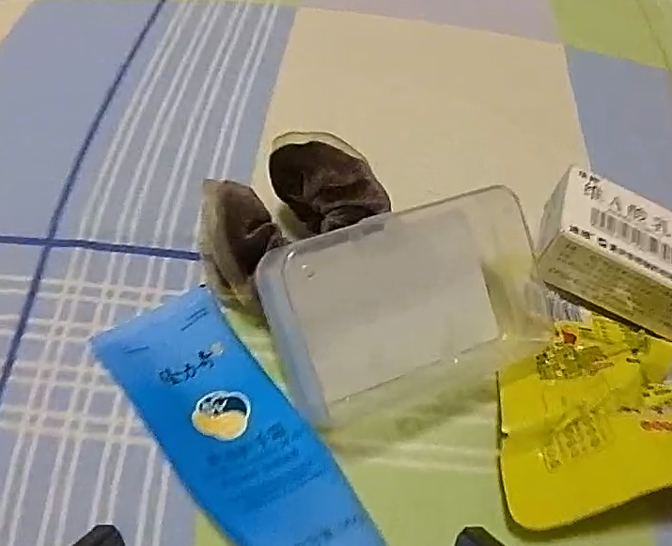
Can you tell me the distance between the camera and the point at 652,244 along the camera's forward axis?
239 mm

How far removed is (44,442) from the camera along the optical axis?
20.2cm

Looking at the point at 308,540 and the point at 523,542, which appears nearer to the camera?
the point at 308,540

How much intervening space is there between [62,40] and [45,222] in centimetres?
12.5

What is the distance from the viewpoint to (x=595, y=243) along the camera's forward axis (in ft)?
0.765

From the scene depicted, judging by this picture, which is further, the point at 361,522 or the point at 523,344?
the point at 523,344

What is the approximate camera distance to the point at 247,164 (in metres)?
0.282

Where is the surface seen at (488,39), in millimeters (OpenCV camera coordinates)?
(82, -127, 358)

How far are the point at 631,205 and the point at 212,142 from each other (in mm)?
169

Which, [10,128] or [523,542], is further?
[10,128]

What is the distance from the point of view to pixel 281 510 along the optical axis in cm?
18.4

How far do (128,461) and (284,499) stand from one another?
52 millimetres

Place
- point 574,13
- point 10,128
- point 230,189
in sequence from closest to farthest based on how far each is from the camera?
point 230,189 < point 10,128 < point 574,13

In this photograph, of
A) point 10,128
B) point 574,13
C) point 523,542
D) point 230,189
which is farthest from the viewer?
point 574,13

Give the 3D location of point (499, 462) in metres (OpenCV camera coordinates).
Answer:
(0.053, 0.060, 0.215)

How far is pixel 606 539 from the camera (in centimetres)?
20.0

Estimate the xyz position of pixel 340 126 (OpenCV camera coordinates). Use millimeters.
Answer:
(2, -64, 302)

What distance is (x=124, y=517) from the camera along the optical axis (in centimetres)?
19.1

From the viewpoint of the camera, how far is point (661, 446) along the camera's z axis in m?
0.192

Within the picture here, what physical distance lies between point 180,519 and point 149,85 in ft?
0.656

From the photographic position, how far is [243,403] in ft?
0.686

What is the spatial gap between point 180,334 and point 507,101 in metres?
0.197

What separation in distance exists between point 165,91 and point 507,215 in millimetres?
163
